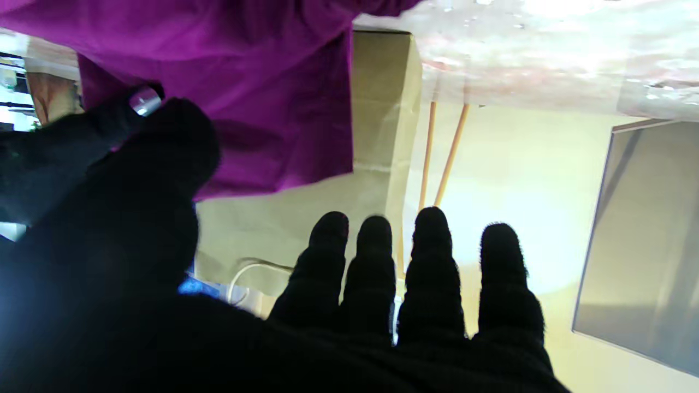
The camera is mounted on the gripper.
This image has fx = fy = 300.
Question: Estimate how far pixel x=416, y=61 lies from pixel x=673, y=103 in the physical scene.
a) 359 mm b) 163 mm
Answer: a) 359 mm

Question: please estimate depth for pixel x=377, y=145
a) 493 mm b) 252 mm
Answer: b) 252 mm

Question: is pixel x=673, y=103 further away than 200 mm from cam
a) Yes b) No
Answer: a) Yes

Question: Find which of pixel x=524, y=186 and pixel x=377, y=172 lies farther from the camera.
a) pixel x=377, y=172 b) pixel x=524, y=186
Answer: b) pixel x=524, y=186

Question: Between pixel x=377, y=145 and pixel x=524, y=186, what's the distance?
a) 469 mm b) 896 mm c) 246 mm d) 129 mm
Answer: a) 469 mm

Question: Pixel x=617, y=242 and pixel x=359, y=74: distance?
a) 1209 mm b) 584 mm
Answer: b) 584 mm

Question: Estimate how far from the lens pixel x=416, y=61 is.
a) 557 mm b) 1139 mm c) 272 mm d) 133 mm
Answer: c) 272 mm

